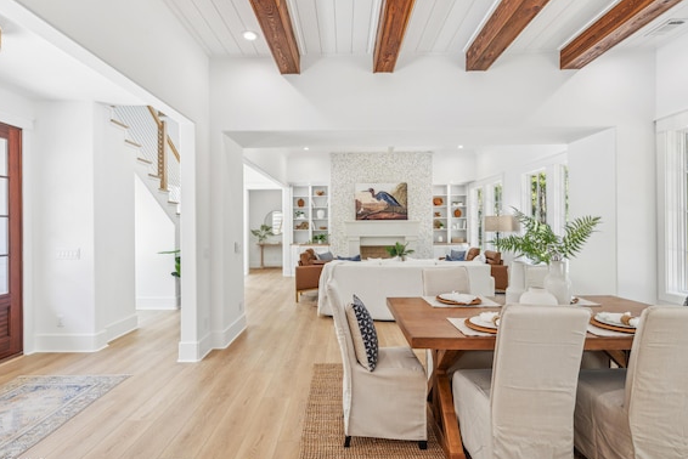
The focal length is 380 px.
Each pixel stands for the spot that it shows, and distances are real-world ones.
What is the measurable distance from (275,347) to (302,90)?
269 cm

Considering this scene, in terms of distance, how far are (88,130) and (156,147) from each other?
6.51 feet

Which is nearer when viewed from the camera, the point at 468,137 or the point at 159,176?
the point at 468,137

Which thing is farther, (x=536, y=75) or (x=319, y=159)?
(x=319, y=159)

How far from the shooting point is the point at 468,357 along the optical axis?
103 inches

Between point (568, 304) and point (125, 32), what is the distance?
3.33 m

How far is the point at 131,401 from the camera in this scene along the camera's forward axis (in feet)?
9.16

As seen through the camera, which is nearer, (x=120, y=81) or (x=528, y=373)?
(x=528, y=373)

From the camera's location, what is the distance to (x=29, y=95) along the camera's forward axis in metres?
3.71

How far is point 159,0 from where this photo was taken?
2896mm

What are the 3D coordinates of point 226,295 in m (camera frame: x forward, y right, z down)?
(4.04, -1.25, 0.70)

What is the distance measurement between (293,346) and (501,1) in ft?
11.7

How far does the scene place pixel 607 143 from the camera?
3958mm

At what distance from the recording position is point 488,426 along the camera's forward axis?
5.90 ft

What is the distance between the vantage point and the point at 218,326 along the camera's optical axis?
12.9ft

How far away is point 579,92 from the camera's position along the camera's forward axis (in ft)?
12.7

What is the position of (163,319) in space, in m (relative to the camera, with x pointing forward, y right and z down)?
(5.11, -2.44, 1.22)

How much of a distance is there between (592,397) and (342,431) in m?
1.38

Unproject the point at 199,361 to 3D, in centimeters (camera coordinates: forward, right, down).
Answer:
(359, -137, 125)

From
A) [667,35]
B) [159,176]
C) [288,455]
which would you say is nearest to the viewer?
[288,455]

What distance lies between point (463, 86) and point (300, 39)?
5.57ft

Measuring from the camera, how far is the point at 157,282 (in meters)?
5.79

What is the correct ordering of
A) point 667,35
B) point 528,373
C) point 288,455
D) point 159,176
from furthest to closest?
1. point 159,176
2. point 667,35
3. point 288,455
4. point 528,373
